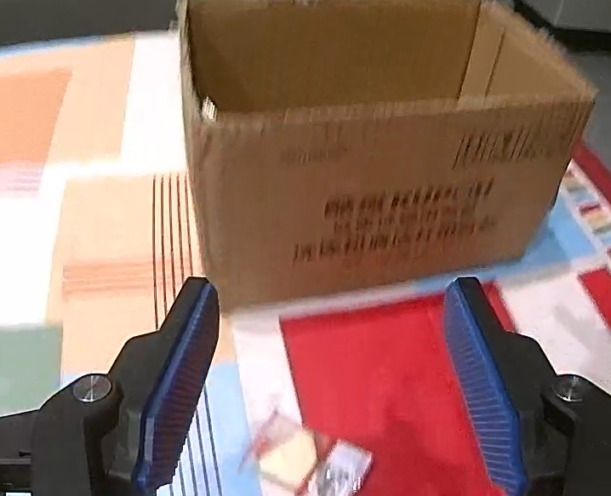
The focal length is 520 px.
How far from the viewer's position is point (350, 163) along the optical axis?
0.833 feet

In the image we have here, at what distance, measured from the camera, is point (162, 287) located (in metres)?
0.34

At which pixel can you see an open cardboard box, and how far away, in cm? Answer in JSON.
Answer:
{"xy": [372, 165], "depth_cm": 25.8}

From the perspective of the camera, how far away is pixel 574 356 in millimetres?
321

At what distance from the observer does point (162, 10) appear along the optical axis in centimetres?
59.9

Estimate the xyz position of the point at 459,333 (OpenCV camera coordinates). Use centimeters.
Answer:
(3.3, 1.9, 10.9)

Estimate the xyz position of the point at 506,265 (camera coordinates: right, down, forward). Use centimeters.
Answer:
(14.9, 1.7, 37.2)

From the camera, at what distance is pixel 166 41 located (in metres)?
0.56

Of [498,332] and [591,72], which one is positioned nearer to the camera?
[498,332]

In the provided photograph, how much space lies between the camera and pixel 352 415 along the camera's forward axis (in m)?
0.29

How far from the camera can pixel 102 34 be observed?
0.60 metres

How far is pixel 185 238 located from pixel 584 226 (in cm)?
32.5

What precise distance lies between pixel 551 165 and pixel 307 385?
0.20m

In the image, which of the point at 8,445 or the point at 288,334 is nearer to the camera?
the point at 8,445

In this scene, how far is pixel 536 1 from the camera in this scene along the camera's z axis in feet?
6.66

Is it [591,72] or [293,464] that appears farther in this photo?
[591,72]

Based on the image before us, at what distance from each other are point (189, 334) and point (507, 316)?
293 mm
